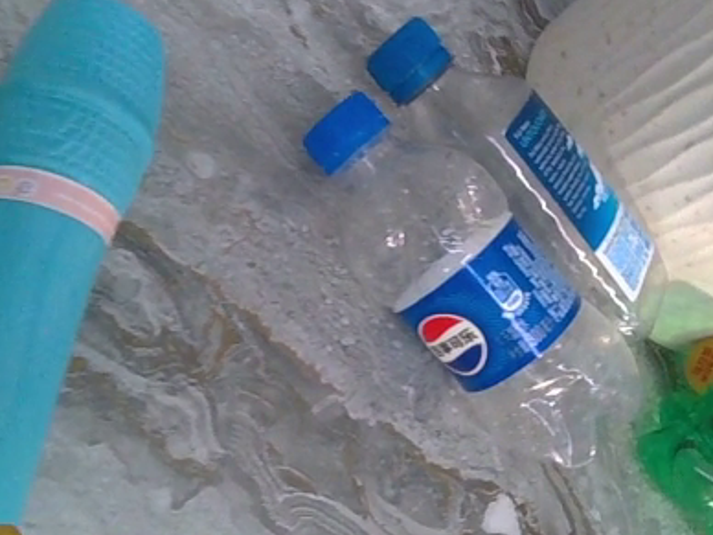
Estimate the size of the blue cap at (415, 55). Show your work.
Actual span ≈ 3.0 cm
Edge pixels: (380, 87), (438, 35)
Span in pixels = √((438 - 380)² + (87 - 35)²) = 78 px
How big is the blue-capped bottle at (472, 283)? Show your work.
Actual span ≈ 14.8 cm
Edge pixels: (327, 116), (602, 433)
Span in pixels = √((602 - 327)² + (433 - 116)²) = 420 px
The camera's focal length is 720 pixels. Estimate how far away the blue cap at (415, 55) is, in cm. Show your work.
Distance from the camera = focal length · actual span / span in pixels = 720 · 3.0 / 78 = 27.7 cm
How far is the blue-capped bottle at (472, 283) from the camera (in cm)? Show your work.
Distance from the camera = focal length · actual span / span in pixels = 720 · 14.8 / 420 = 25.4 cm
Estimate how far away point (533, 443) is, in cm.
26.0
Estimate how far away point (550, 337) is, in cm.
25.0
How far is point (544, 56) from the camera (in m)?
0.372
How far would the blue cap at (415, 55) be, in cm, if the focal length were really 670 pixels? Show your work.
Distance from the camera = focal length · actual span / span in pixels = 670 · 3.0 / 78 = 25.8 cm
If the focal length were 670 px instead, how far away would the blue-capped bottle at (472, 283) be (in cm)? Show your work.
Distance from the camera = focal length · actual span / span in pixels = 670 · 14.8 / 420 = 23.6 cm
